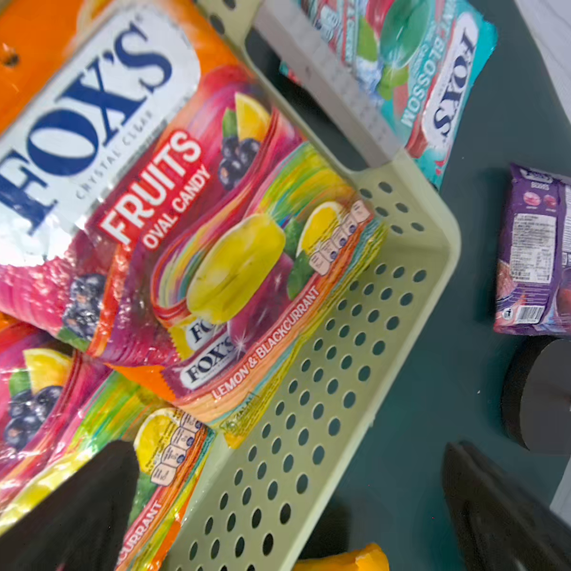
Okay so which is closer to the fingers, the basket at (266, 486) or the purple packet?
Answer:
basket
